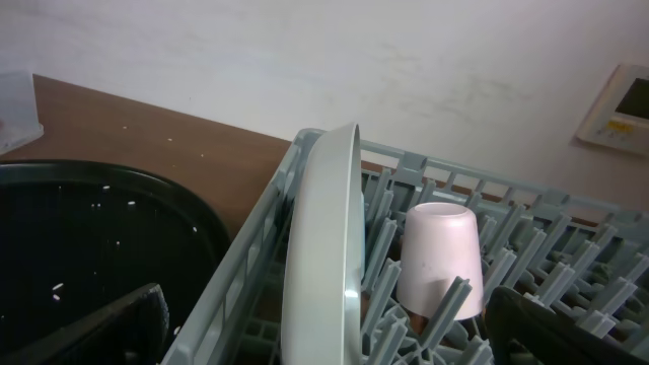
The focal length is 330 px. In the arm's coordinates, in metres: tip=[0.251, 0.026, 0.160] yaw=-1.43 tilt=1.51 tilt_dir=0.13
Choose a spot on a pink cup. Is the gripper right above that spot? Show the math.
Pink cup: at (438, 258)
Spot straight below the gripper: (318, 310)
Gap right in the image ≈ 0.113 m
Gap up in the image ≈ 0.141 m
Image right, in the arm's axes = (cos(yaw), sin(yaw)) = (cos(-1.43), sin(-1.43)) = (0.140, -0.990)
Image up, in the arm's axes = (-sin(yaw), cos(yaw)) = (0.990, 0.140)
Move = gap right × image right + gap up × image up = 0.113 × (0.140, -0.990) + 0.141 × (0.990, 0.140) = (0.155, -0.092) m
Target = tip + move = (0.251, 0.026) + (0.155, -0.092) = (0.406, -0.066) m
Distance to move = √(0.155² + (-0.092)²) = 0.180 m
Lined up (within 0.02 m)? 0.180 ≥ 0.02, so no
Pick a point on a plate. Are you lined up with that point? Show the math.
Plate: at (330, 243)
Spot straight below the gripper: (318, 310)
Gap right in the image ≈ 0.000 m
Gap up in the image ≈ 0.016 m
Image right, in the arm's axes = (cos(yaw), sin(yaw)) = (cos(-1.43), sin(-1.43)) = (0.140, -0.990)
Image up, in the arm's axes = (-sin(yaw), cos(yaw)) = (0.990, 0.140)
Move = gap right × image right + gap up × image up = 0.000 × (0.140, -0.990) + 0.016 × (0.990, 0.140) = (0.016, 0.002) m
Target = tip + move = (0.251, 0.026) + (0.016, 0.002) = (0.267, 0.028) m
Distance to move = √(0.016² + 0.002²) = 0.016 m
Lined up (within 0.02 m)? 0.016 < 0.02, so yes
